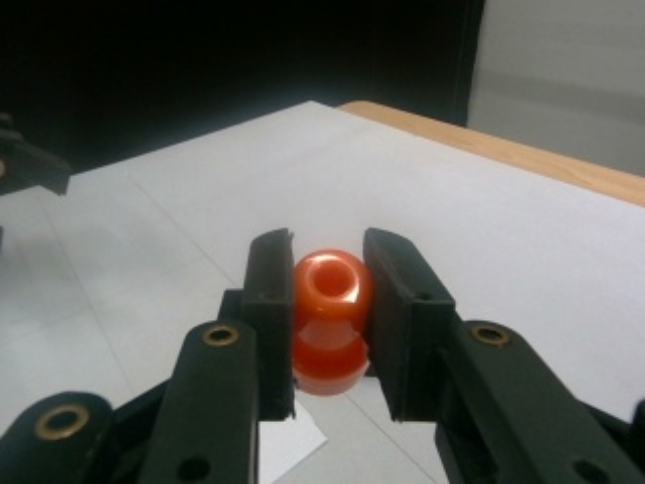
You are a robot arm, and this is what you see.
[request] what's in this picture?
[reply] A black gripper pinching a small glossy orange-red object above a white-covered tabletop.
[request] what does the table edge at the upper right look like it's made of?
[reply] It looks like light-colored wood or a wood-effect finish.
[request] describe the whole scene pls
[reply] A dark two-jaw gripper is holding a small, shiny orange-red object with a rounded top over a table covered in white sheets. Part of another dark mechanical-looking piece shows at the left edge. The background is mostly black, with a grey surface at the upper right.
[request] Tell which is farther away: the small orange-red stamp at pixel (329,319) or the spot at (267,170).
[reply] spot at (267,170)
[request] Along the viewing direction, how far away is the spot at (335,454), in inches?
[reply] 8.1
